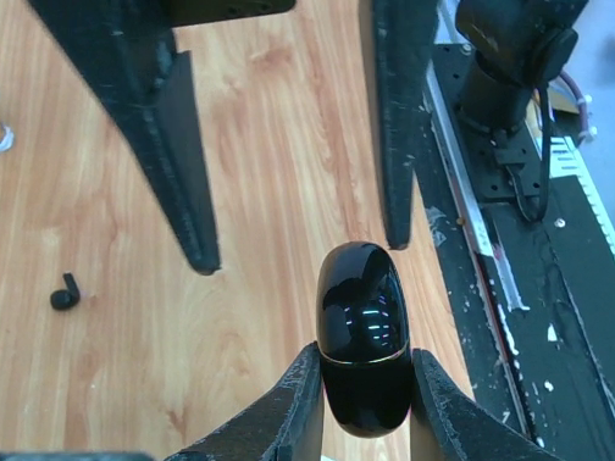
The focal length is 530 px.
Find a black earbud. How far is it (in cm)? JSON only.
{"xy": [363, 311], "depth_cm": 12.4}
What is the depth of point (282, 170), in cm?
45.1
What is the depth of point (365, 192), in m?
0.453
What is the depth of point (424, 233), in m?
0.441
